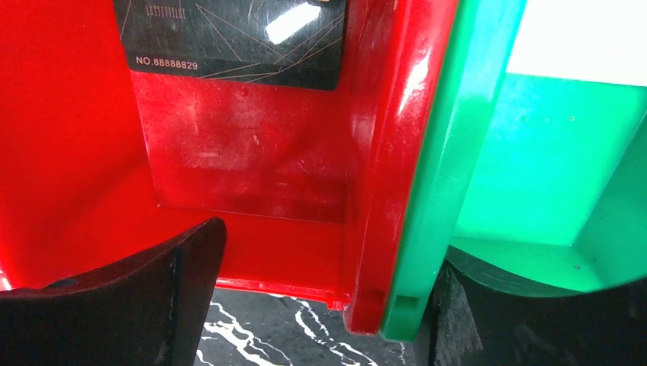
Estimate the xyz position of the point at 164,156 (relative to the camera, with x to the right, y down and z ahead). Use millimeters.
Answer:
(-79, -15, 162)

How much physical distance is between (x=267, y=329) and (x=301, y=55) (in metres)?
0.177

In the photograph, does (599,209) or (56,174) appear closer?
(56,174)

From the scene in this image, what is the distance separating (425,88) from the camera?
64 mm

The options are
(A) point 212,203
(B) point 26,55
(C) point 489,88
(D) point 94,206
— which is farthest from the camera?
(A) point 212,203

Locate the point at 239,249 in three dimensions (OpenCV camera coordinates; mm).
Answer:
(-39, 30, 155)

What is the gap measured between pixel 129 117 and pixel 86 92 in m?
0.021

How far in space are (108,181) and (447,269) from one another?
0.483 ft

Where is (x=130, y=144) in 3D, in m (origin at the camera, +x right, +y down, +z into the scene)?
(-0.091, -0.020, 0.155)

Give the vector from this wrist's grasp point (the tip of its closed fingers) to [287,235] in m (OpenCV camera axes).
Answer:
(-0.010, 0.007, 0.015)

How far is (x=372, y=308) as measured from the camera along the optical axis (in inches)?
3.54

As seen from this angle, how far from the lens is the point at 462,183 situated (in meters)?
0.070

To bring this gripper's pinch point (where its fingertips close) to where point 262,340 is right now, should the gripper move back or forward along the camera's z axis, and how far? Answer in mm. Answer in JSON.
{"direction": "forward", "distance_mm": 79}

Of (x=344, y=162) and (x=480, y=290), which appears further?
(x=344, y=162)

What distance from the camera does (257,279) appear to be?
0.467 ft

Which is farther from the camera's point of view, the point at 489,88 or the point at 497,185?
the point at 497,185

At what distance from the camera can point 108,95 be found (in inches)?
5.52

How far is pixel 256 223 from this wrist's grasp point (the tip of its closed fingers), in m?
0.033

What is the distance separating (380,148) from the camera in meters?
0.070

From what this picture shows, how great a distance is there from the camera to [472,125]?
0.212ft

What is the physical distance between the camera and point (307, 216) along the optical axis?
0.171m

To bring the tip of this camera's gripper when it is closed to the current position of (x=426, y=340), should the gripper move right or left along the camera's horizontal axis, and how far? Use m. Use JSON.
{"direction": "right", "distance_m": 0.039}

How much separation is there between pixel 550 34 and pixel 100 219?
201 mm

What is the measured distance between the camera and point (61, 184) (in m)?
0.129

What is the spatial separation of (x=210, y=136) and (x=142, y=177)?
43 millimetres

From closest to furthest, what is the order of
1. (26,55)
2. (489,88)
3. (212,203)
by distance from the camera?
(489,88) < (26,55) < (212,203)

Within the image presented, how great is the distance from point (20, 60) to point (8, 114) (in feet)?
0.062
